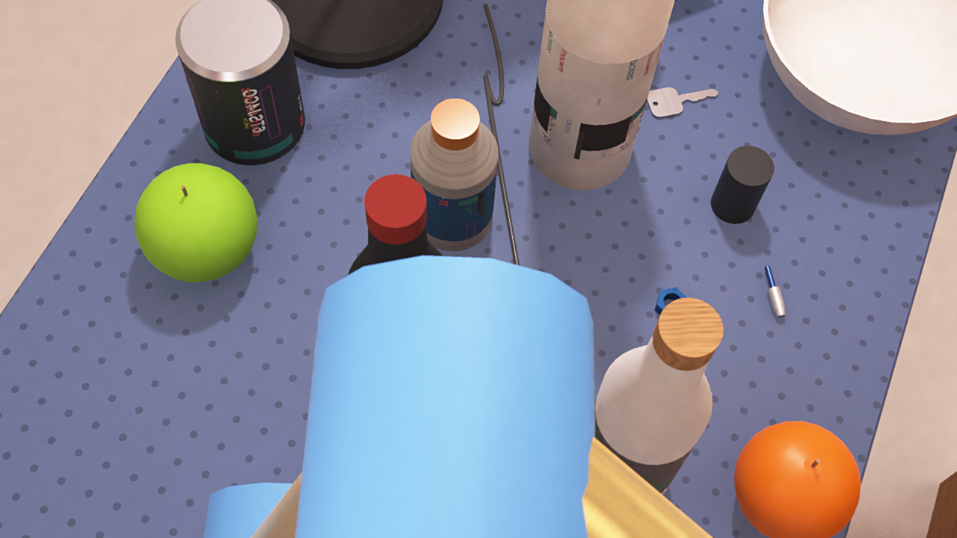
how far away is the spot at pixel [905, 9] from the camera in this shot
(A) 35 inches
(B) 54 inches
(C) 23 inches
(A) 35 inches
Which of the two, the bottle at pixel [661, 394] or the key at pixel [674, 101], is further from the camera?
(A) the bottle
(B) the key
(B) the key
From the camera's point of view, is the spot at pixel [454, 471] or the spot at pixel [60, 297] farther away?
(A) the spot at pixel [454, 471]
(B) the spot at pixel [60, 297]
(B) the spot at pixel [60, 297]
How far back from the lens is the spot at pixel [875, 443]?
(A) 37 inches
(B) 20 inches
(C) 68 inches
(C) 68 inches
